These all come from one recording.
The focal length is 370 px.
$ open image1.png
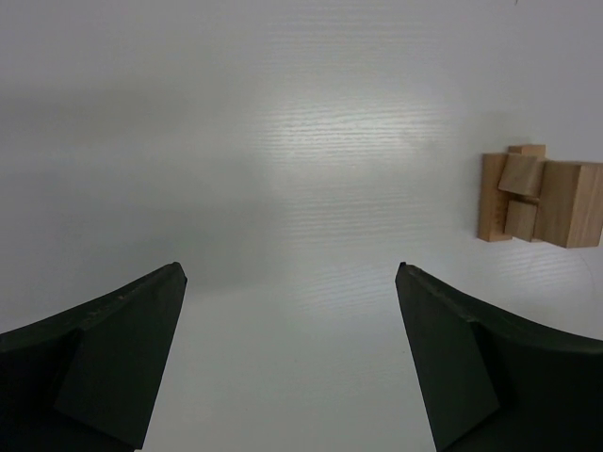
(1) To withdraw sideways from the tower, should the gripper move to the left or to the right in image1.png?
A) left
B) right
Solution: A
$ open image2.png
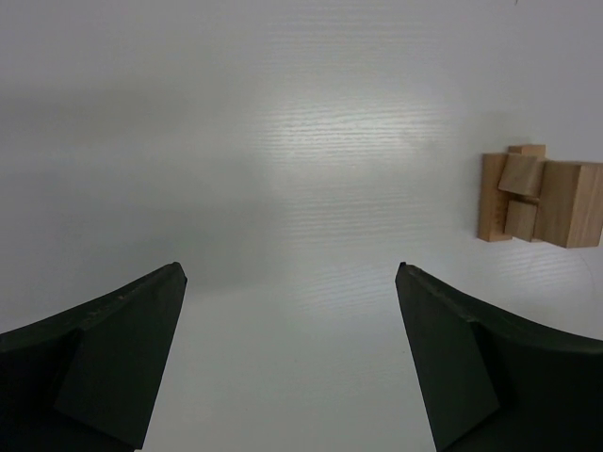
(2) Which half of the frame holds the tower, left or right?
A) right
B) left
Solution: A
